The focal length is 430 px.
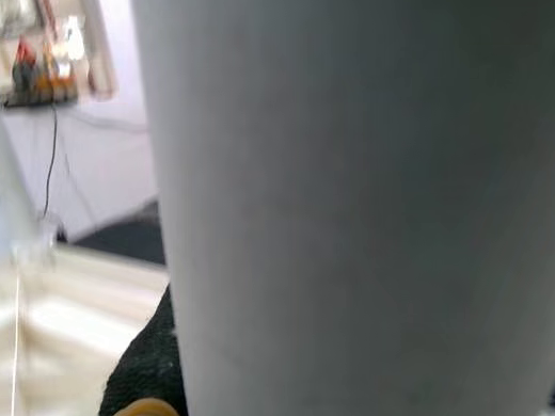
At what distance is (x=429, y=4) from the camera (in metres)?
0.038

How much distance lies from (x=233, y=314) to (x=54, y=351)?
0.377m

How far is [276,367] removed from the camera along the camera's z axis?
0.177 ft

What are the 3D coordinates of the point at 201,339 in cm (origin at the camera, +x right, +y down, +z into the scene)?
(-1.1, 1.9, 5.9)

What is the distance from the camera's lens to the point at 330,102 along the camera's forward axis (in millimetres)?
42

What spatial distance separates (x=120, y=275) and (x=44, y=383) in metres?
0.133

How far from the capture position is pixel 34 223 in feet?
1.737

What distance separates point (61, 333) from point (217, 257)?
0.401 m

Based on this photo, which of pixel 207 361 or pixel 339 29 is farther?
pixel 207 361

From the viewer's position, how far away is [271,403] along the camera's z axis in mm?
56

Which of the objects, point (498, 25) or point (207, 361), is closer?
point (498, 25)

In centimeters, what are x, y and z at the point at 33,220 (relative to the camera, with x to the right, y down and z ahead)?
(-30.9, 1.6, 53.0)

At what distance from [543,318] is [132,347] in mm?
62

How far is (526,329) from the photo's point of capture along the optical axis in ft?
0.169

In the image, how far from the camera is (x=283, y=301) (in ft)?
0.165

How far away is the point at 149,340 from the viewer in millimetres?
73

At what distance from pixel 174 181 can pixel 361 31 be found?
0.029 metres

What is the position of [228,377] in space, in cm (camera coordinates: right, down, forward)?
(-0.7, 2.3, 5.8)

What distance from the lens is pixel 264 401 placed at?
0.186ft
